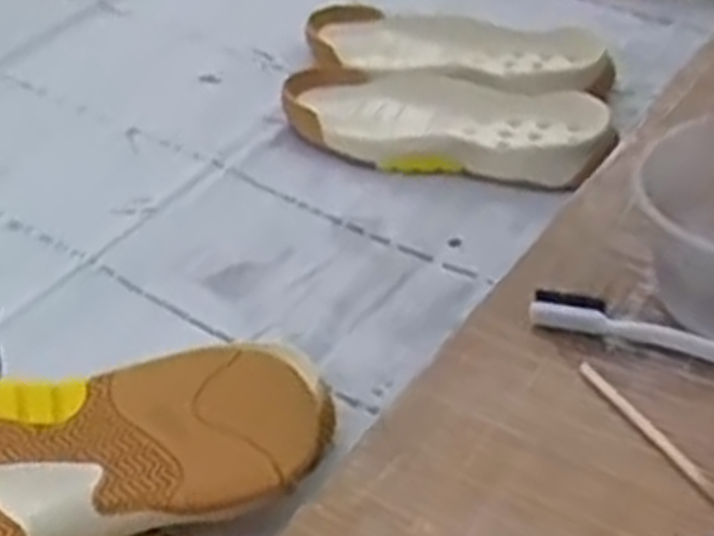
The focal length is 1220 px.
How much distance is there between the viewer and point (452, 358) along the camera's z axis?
0.617m

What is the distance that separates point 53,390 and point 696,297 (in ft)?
1.033

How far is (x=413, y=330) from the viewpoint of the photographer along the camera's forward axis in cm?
70.4

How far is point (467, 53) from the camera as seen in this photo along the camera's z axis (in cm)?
94.4

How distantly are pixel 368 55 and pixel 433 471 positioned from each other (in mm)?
469

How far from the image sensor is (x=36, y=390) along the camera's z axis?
57.3 cm

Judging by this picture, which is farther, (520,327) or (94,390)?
(520,327)

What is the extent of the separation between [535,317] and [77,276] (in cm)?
29.1

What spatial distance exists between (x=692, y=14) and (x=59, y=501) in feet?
2.320

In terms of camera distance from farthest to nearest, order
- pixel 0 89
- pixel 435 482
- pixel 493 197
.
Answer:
1. pixel 0 89
2. pixel 493 197
3. pixel 435 482

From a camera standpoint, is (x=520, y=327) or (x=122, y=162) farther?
(x=122, y=162)

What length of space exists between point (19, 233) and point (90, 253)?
0.188 ft

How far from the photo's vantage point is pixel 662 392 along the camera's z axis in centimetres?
59.3

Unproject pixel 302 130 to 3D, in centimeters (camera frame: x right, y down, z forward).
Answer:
(-3.7, -9.6, 85.8)

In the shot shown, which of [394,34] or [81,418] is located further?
[394,34]

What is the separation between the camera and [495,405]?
1.943 ft

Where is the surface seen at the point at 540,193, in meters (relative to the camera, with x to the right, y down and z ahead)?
(0.121, -0.049, 0.798)

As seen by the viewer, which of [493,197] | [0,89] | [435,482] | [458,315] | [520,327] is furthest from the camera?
[0,89]

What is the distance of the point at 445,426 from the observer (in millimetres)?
582

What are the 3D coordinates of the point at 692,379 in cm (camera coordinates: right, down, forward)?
(16.7, 5.6, 59.6)

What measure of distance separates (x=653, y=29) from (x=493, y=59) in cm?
16.0

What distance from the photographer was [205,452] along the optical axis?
551 mm

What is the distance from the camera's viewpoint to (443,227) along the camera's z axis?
2.539 ft
